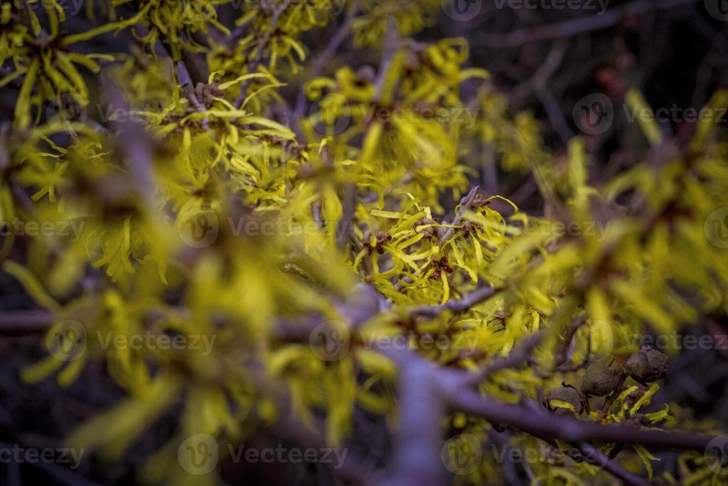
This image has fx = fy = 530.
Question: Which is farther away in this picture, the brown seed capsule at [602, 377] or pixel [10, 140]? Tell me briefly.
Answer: The farther one is the brown seed capsule at [602, 377].

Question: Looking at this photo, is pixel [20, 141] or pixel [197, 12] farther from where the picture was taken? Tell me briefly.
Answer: Pixel [197, 12] is more distant.

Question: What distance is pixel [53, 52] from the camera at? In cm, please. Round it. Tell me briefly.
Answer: I'd say 15 centimeters.

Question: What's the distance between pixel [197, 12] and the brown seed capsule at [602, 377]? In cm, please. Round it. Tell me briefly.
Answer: Just about 16 centimeters.

